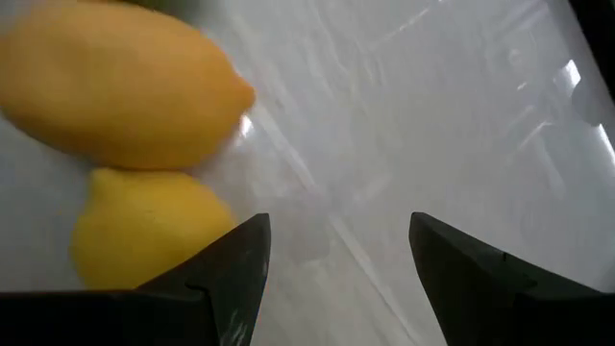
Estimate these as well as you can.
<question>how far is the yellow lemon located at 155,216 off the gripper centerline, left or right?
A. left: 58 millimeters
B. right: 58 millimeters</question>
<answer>A.</answer>
